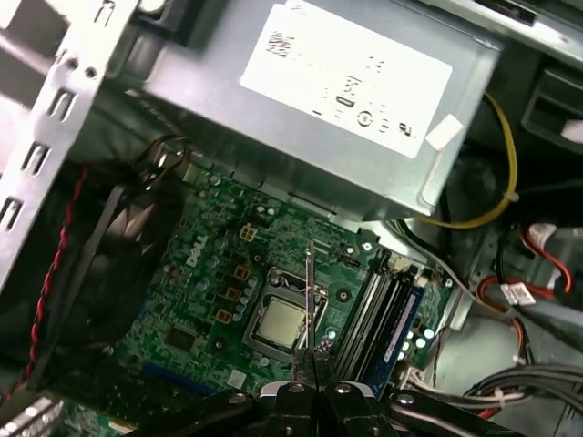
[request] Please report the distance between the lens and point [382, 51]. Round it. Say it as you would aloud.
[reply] Six inches.
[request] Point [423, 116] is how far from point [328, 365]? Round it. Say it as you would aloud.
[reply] Four inches.
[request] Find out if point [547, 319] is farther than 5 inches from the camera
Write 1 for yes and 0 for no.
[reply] 1
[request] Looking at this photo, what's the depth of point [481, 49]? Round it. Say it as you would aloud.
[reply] Six inches.
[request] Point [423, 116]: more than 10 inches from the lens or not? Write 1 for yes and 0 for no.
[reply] 0
